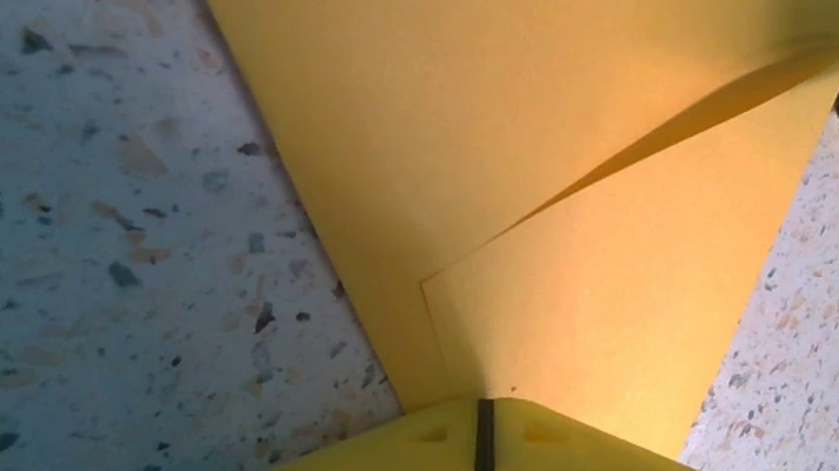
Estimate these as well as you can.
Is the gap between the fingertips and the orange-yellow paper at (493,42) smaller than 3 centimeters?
No
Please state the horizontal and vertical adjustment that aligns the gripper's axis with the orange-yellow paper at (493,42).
Right 0.1 centimeters, up 5.3 centimeters
